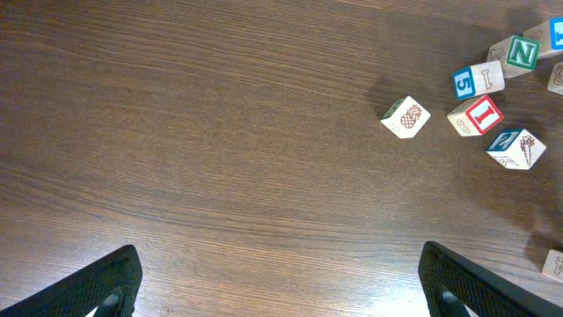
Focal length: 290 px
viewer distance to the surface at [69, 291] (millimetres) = 64
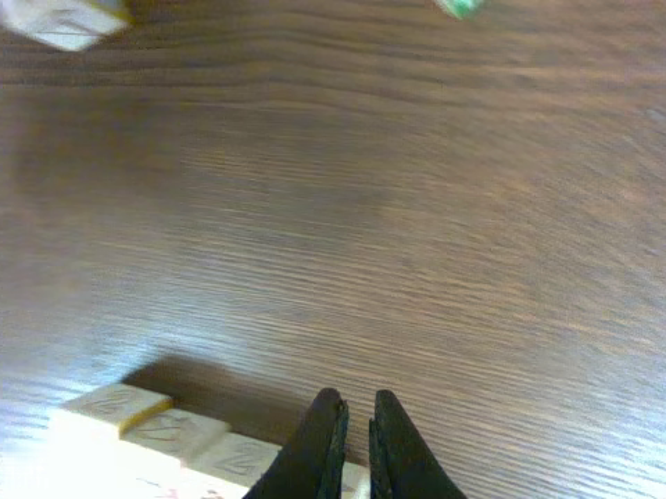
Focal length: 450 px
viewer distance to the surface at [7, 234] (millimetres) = 223
